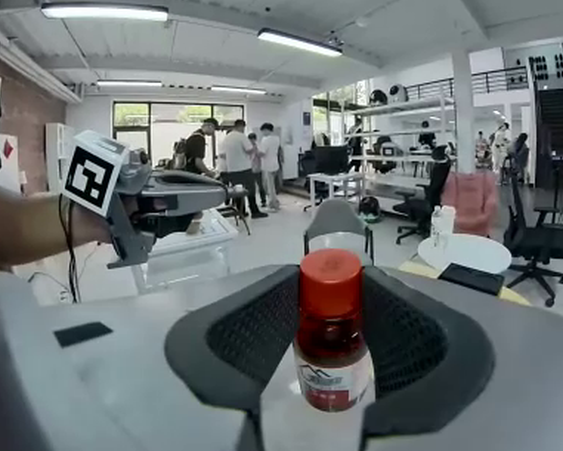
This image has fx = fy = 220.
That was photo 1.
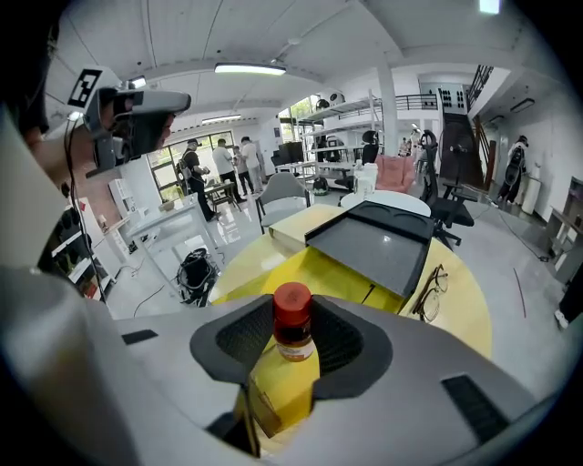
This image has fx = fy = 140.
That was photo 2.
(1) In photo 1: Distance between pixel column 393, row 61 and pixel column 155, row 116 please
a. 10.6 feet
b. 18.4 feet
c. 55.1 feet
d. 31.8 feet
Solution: b. 18.4 feet
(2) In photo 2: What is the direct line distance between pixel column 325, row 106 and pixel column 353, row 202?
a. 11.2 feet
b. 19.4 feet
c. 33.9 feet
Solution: a. 11.2 feet
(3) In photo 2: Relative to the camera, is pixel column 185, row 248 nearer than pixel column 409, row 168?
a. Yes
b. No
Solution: b. No
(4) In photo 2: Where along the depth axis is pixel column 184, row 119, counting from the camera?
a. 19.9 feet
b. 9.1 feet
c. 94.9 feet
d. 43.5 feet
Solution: b. 9.1 feet
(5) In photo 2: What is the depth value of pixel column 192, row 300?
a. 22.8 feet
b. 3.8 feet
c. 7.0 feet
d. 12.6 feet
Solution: b. 3.8 feet
